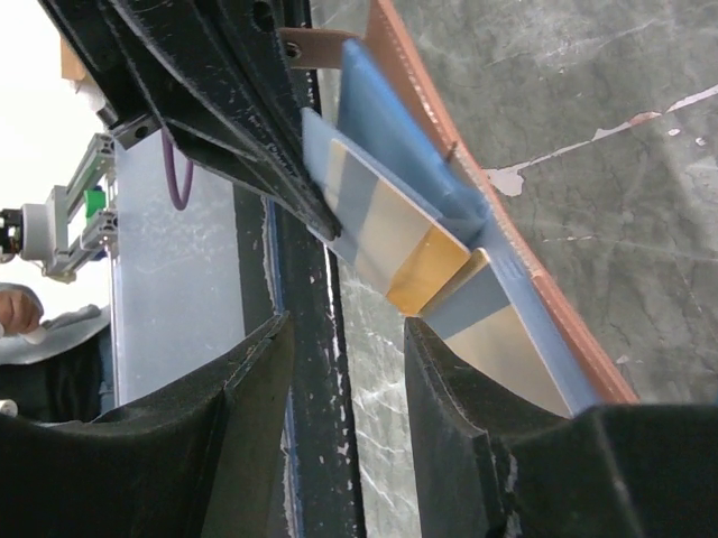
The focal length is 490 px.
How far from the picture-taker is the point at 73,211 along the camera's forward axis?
90.2 cm

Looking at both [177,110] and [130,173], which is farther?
[130,173]

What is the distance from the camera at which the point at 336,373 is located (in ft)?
1.01

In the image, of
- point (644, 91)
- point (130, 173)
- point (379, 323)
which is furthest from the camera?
point (130, 173)

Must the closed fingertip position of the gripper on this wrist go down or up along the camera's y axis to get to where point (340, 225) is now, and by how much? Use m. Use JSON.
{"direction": "up", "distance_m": 0.035}

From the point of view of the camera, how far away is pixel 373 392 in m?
0.28

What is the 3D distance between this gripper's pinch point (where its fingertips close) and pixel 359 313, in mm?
142

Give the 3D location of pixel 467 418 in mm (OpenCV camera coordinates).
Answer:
(16, 22, 71)

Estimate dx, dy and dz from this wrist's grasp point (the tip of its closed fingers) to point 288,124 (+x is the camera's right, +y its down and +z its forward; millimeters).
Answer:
(-20, -68, 19)

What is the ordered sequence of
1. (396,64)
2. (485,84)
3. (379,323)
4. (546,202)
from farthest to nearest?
(379,323)
(485,84)
(546,202)
(396,64)

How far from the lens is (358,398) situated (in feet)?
0.96

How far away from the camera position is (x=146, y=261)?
60.7cm

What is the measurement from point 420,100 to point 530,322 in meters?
0.07

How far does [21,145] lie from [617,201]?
2.73 metres

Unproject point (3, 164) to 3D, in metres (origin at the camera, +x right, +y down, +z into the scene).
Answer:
(-1.618, -0.478, 2.212)

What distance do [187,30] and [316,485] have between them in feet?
0.92

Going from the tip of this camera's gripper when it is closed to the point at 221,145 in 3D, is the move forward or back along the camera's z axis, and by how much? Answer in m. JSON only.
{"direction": "forward", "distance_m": 0.036}

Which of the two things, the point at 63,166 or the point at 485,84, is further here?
the point at 63,166

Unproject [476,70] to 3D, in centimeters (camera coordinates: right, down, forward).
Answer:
(5.5, -9.3, 22.6)

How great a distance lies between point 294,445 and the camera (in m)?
0.34

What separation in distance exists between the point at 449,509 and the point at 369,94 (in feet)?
0.40

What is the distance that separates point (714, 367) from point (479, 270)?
0.09 metres

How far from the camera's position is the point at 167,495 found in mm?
56

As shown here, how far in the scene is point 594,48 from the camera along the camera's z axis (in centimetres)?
18.4

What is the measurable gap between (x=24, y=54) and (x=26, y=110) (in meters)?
0.29

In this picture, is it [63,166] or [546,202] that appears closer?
[546,202]

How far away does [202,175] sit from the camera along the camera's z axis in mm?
466
